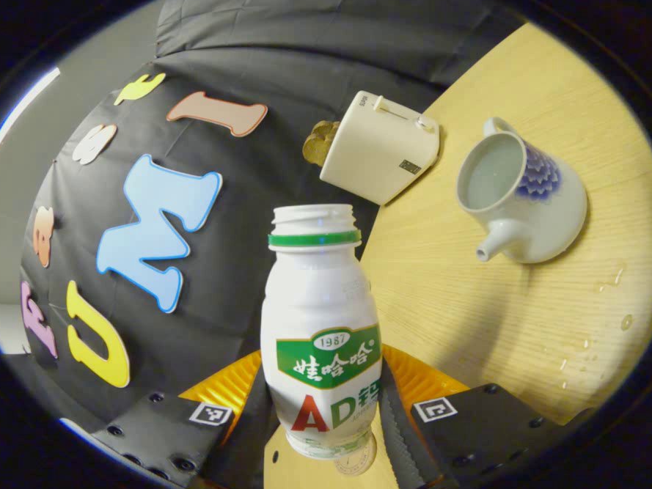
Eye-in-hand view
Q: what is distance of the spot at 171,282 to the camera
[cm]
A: 44.1
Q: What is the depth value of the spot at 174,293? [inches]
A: 17.4
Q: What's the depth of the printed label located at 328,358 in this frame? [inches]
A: 3.1
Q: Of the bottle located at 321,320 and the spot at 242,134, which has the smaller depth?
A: bottle located at 321,320
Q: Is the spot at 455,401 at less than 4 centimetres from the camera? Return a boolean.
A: false
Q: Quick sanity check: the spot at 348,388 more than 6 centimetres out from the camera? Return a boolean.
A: true
